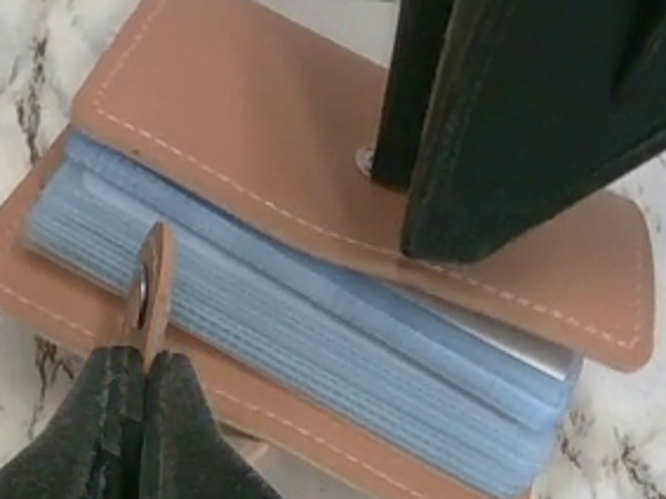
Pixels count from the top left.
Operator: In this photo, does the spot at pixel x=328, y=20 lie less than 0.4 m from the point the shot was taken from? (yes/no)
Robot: yes
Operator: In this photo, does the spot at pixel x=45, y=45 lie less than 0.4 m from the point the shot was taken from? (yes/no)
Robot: yes
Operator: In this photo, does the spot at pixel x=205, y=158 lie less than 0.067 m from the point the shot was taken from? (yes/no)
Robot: no
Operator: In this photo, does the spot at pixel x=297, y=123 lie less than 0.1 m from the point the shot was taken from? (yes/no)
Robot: no
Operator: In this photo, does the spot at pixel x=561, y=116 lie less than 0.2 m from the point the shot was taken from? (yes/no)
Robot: yes
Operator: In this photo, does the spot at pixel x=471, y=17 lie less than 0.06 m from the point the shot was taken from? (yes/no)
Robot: no
